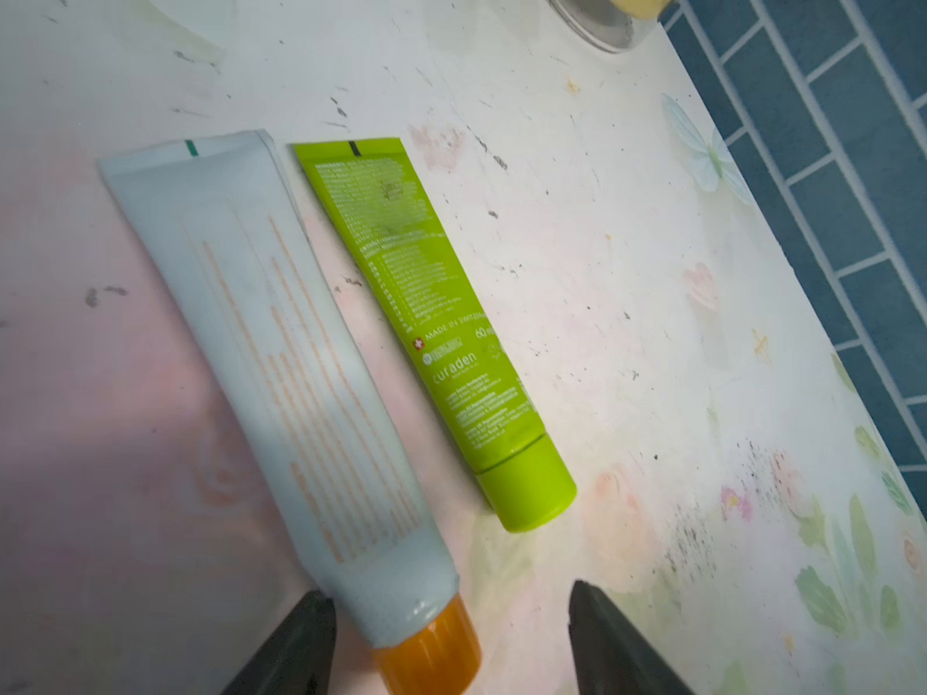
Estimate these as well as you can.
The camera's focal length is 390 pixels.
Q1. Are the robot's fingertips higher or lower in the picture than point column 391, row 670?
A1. The robot's fingertips are higher in the picture.

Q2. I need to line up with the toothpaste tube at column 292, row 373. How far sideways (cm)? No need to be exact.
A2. Something like 5 centimetres to the left.

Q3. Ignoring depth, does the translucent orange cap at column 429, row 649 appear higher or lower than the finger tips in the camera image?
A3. In the camera image, the translucent orange cap at column 429, row 649 appears lower than the finger tips.

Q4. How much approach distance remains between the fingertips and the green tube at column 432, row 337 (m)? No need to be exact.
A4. 0.06 metres along the approach axis.

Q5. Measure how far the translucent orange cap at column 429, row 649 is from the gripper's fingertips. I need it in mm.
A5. Roughly 18 millimetres.

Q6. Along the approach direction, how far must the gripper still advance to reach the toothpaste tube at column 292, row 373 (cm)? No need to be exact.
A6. It's 4 centimetres.

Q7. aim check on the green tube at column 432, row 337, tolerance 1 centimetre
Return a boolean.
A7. False

